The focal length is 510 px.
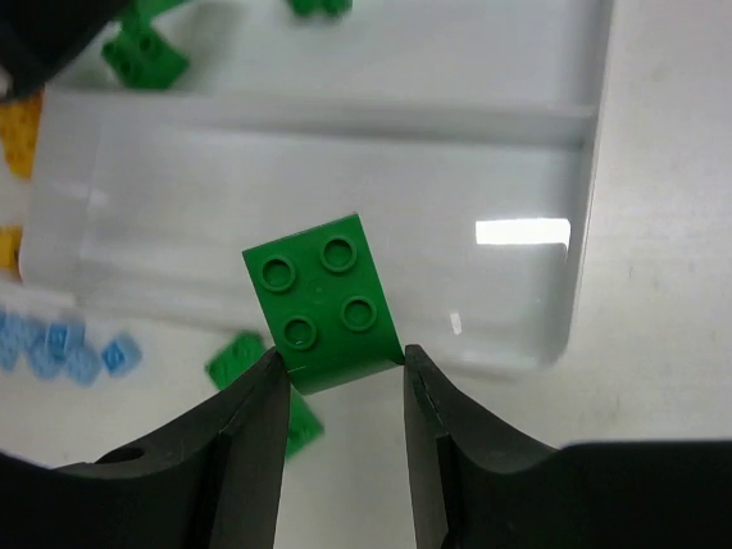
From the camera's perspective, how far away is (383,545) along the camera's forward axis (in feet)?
0.758

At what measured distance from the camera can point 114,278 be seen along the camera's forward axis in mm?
282

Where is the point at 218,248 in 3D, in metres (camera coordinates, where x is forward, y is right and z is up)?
(0.265, -0.077, 0.014)

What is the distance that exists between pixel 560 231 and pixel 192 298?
18.5 centimetres

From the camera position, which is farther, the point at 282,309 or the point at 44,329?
the point at 44,329

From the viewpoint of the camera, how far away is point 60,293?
0.887 ft

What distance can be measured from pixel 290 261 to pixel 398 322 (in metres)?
0.113

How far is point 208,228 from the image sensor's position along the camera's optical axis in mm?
268

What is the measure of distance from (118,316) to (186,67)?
0.467 ft

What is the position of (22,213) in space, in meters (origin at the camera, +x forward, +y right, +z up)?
(0.306, -0.209, 0.037)

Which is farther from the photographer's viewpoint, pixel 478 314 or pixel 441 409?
pixel 478 314

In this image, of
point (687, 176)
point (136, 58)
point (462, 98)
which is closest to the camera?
point (687, 176)

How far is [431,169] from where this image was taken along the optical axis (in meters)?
0.238

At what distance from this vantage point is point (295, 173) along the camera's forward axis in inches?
10.08

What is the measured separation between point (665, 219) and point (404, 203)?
112 mm

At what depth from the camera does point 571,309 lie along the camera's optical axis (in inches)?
8.35

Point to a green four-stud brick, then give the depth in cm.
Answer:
[322,300], 13.4 cm

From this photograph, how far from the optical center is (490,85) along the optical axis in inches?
9.20
